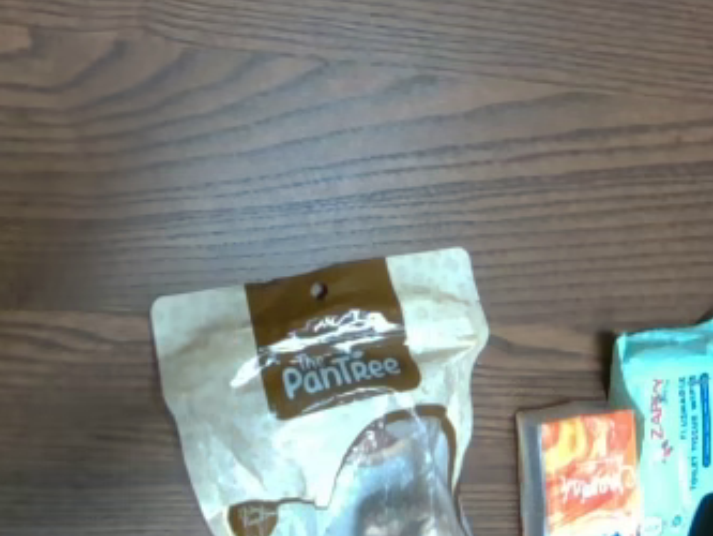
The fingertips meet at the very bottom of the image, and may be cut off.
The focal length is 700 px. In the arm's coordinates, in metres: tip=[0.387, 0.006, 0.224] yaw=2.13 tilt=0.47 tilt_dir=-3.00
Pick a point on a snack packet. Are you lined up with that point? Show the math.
Snack packet: pixel (313, 361)
Where the gripper would land: (202, 346)
Offset right in the image ≈ 0.049 m
Offset up in the image ≈ -0.007 m
Image right, in the arm's axes = (cos(yaw), sin(yaw)) = (cos(2.13), sin(2.13)) = (-0.531, 0.848)
Image up, in the arm's axes = (-sin(yaw), cos(yaw)) = (-0.848, -0.531)
Move = offset right * image right + offset up * image up = 0.049 * (-0.531, 0.848) + (-0.007) * (-0.848, -0.531) = (-0.020, 0.045) m
Target = tip + move = (0.387, 0.006) + (-0.020, 0.045) = (0.367, 0.051) m
Distance to move = sqrt((-0.020)^2 + 0.045^2) = 0.049 m
Lined up (within 0.02 m)? 0.049 >= 0.02, so no
